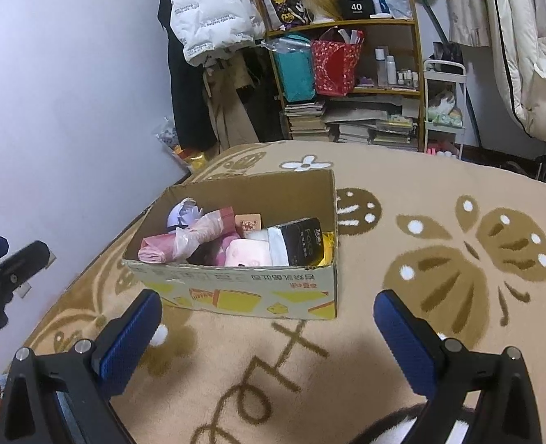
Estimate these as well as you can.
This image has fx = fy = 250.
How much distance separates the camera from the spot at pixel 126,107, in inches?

42.0 in.

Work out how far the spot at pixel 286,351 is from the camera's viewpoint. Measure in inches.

10.3 in.

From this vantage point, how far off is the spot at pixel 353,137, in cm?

118.4 cm.

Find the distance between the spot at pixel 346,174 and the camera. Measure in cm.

48.4 cm.

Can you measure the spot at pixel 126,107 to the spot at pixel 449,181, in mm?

1391 mm.

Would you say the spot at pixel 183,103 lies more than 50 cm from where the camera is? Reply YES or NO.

YES.

